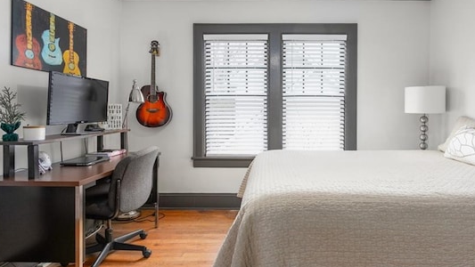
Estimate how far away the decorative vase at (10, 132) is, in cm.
181.6
